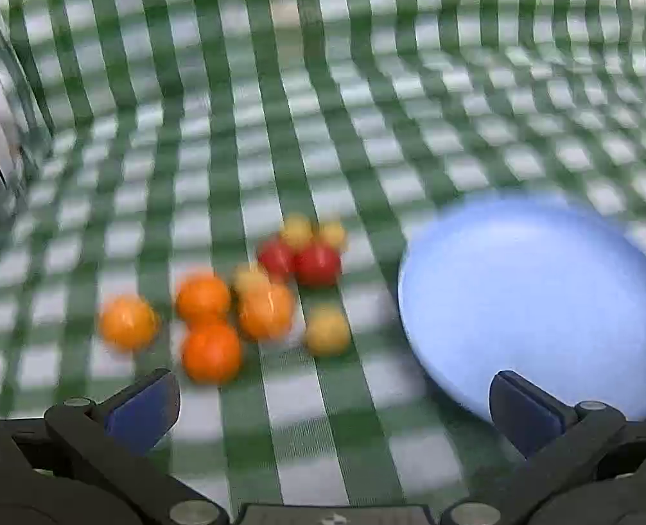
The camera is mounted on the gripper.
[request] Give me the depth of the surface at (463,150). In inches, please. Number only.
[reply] 17.8
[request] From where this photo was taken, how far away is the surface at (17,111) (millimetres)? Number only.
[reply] 476
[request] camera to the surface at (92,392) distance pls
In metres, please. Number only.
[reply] 0.291
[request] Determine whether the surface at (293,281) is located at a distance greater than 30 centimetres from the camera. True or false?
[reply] true
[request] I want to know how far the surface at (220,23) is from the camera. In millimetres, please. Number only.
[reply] 531
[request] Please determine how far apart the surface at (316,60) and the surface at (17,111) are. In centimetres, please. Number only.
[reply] 39.2
